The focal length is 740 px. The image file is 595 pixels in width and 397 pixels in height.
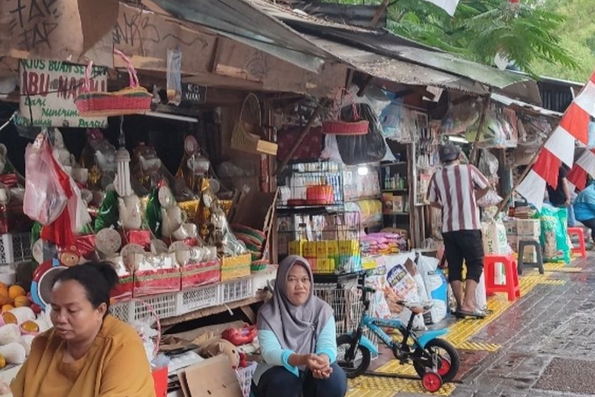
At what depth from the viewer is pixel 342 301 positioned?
734 cm

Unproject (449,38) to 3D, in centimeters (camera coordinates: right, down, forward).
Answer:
(273, -287, 1356)

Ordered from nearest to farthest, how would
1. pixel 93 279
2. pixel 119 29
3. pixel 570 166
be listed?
pixel 93 279 < pixel 119 29 < pixel 570 166

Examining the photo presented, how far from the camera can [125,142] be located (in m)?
6.92

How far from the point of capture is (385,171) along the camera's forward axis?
38.4 feet

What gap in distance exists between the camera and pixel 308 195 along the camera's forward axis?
25.7 feet

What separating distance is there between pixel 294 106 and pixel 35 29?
4.24 meters

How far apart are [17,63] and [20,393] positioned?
7.77 ft

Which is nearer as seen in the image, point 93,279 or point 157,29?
point 93,279

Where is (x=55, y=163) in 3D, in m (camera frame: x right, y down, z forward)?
(-1.62, -0.24, 4.90)

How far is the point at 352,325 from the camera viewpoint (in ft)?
24.2

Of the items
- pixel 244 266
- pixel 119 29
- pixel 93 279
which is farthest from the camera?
pixel 244 266

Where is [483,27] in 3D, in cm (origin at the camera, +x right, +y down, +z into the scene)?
(241, -222, 985)

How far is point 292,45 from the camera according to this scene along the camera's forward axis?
4.08 m

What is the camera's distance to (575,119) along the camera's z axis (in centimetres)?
942

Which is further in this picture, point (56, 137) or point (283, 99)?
point (283, 99)

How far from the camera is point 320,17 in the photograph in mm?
9882

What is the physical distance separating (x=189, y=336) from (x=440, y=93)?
199 inches

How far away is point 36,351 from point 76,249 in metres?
1.81

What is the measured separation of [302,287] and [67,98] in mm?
2041

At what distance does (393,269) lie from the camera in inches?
334

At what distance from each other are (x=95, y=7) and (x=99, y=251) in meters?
2.34

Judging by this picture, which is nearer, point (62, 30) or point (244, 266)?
point (62, 30)
